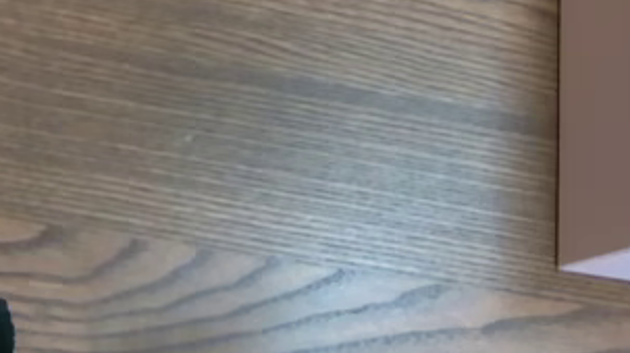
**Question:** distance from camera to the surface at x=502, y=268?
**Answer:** approx. 33 centimeters

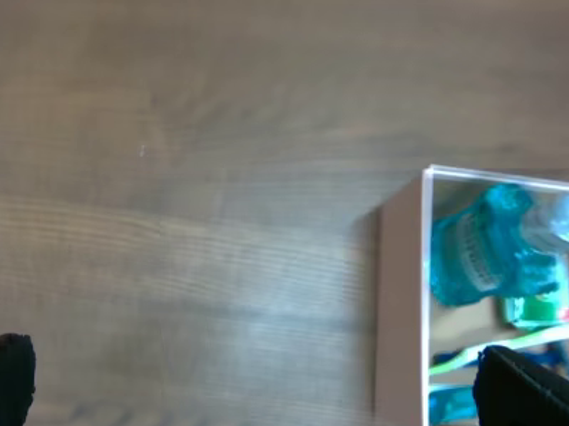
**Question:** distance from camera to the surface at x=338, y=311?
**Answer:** approx. 41 centimeters

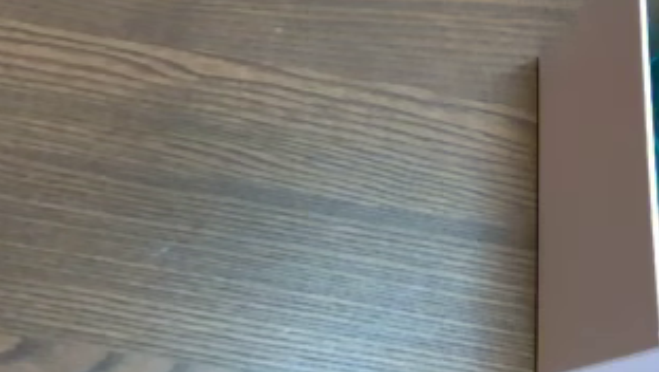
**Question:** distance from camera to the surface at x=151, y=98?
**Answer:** approx. 36 centimeters

